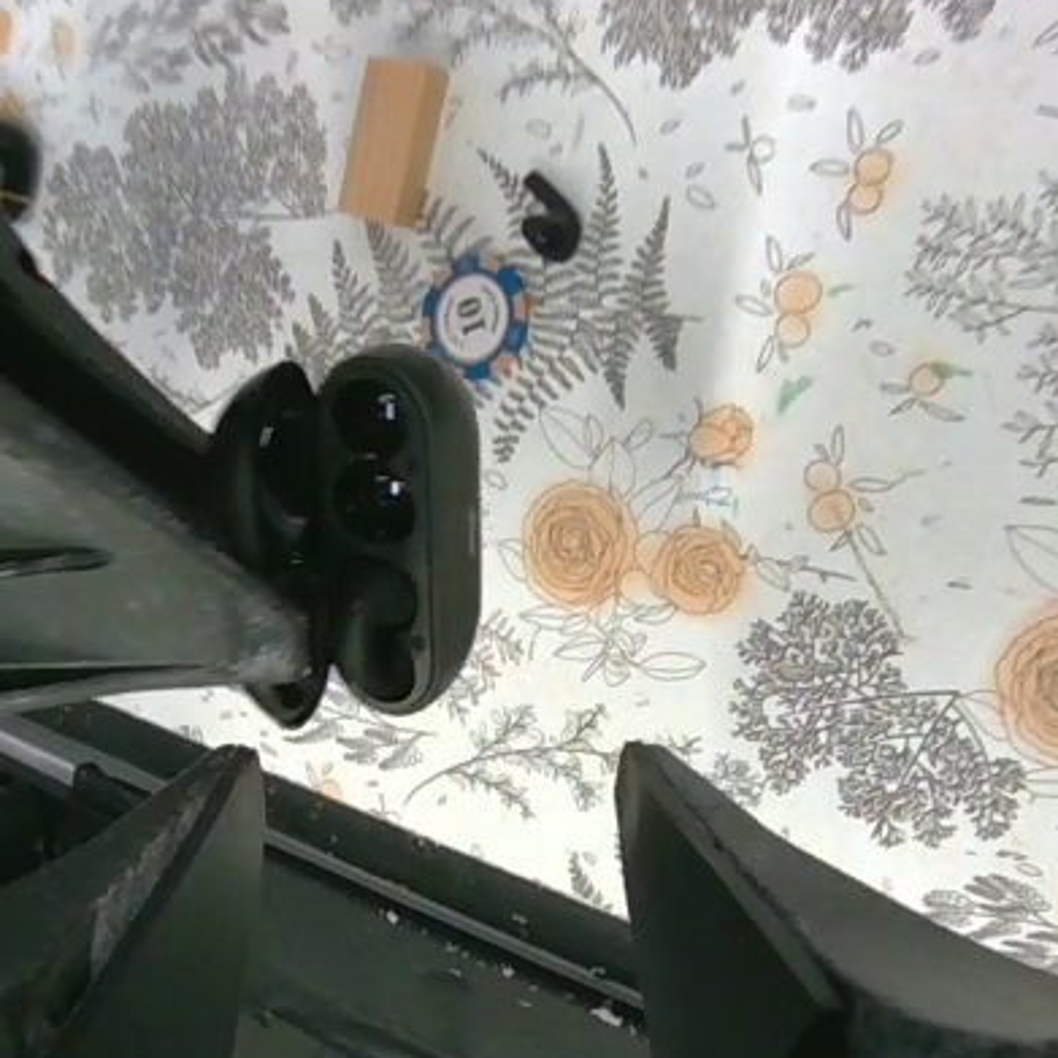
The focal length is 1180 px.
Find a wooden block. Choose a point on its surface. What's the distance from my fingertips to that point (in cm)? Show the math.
Where the fingertips would meet: pixel (437, 774), depth ≈ 14.9 cm
Wooden block: pixel (404, 87), depth ≈ 37.3 cm
Forward = object depth - fingertip depth = 37.3 - 14.9 = 22.4 cm
Right of the fingertips ≈ -1.2 cm
Down from the fingertips ≈ -19.2 cm
Total distance = √(forward² + right² + down²) = √(22.4² + (-1.2)² + (-19.2)²) = 29.5 cm
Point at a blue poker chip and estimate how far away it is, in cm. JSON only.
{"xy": [477, 304], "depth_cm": 37.8}
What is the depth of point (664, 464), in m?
0.351
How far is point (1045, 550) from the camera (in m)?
0.297
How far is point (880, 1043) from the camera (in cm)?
6.1
